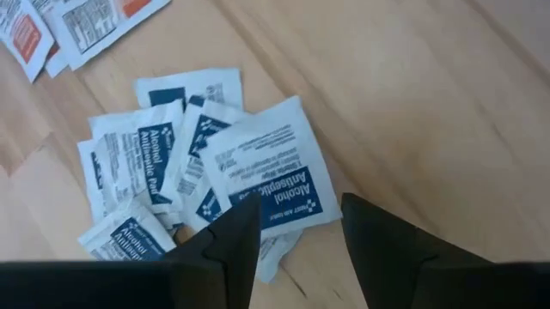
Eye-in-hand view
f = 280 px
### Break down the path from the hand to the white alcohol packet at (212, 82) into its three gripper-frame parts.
0.038 m to the left, 0.043 m up and 0.030 m forward, gripper frame.

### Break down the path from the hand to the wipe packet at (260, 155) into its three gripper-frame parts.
0.016 m to the left, 0.015 m up and 0.013 m forward, gripper frame.

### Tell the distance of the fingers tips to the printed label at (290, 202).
About 0.006 m from the printed label at (290, 202).

